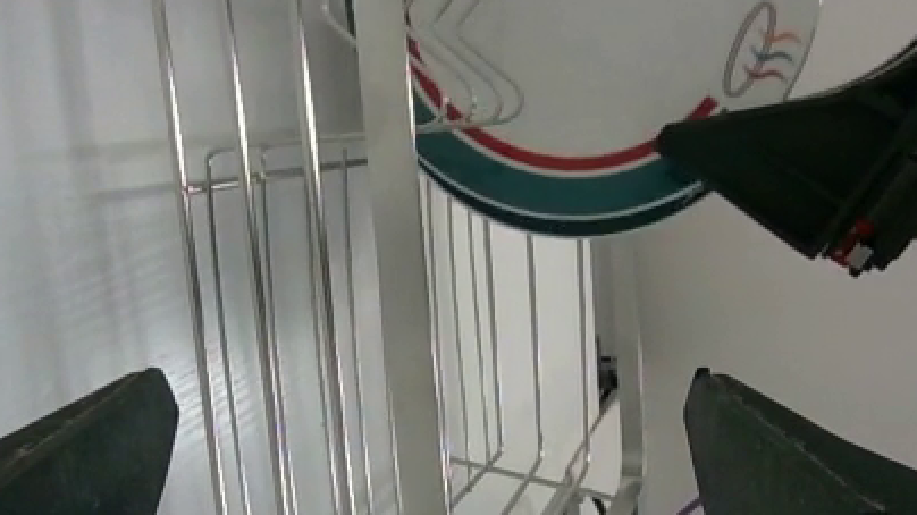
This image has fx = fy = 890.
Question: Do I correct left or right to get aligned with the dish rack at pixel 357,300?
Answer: left

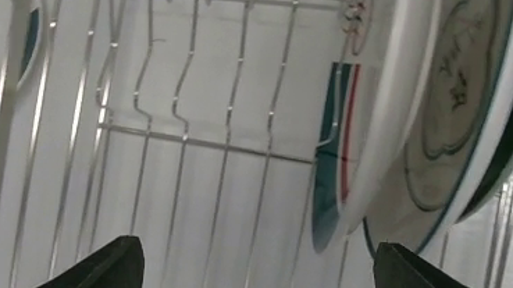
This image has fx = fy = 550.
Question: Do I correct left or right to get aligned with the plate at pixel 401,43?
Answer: right

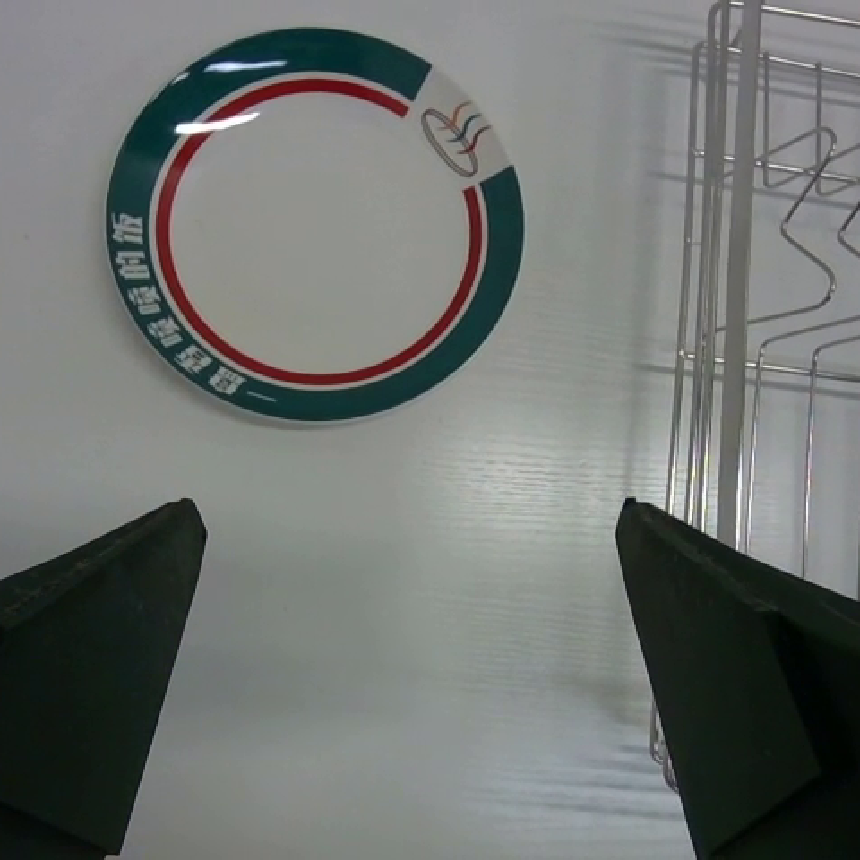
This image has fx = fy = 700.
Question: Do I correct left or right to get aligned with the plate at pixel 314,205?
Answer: left

